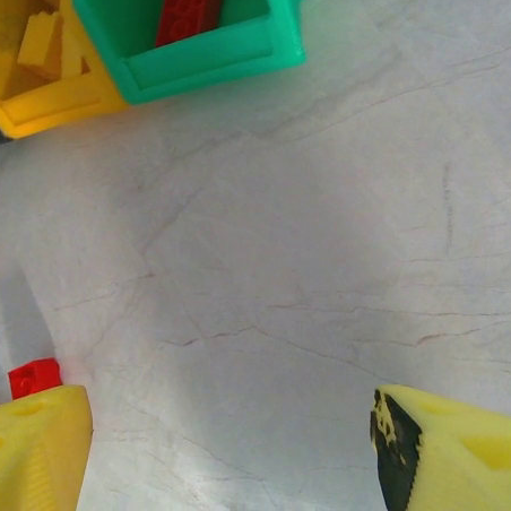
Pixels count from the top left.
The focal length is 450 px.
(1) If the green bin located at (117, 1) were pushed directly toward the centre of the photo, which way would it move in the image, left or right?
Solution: right
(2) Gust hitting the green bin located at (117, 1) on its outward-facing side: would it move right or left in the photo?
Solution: right
